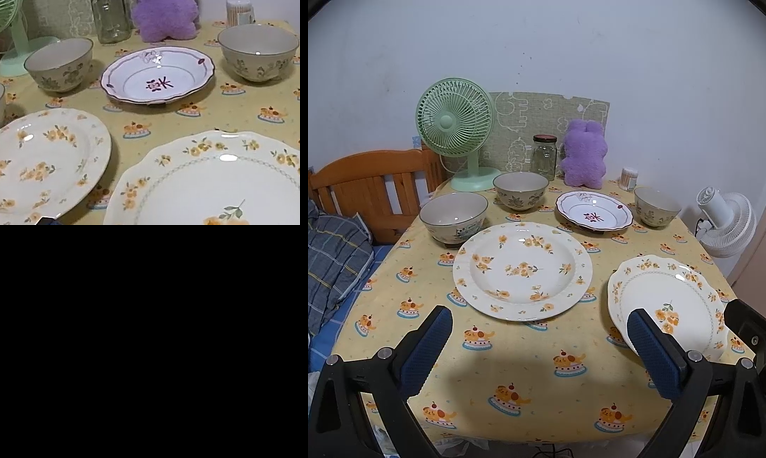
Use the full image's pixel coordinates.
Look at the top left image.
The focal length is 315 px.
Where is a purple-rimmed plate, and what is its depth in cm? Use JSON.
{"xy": [157, 82], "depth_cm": 50.5}
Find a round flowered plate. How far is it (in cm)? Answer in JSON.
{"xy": [36, 170], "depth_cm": 36.2}
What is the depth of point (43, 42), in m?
0.678
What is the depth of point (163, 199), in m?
0.311
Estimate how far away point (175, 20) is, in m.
0.613
